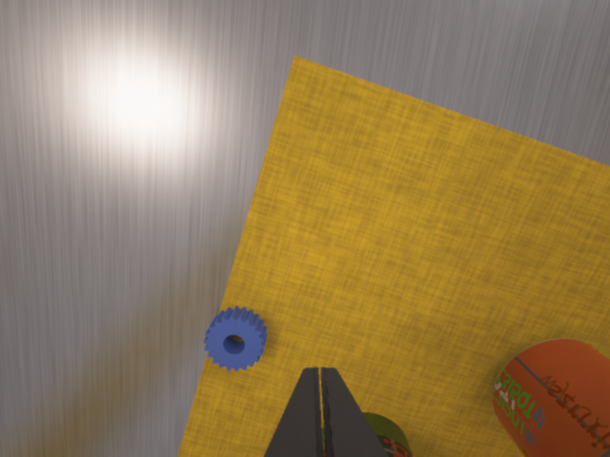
camera range to the surface at <274, 62> (cm) = 14.9
measured depth of the surface at <103, 254> (cm) = 17.0
the gear near <232, 347> z-depth (cm) = 16.9
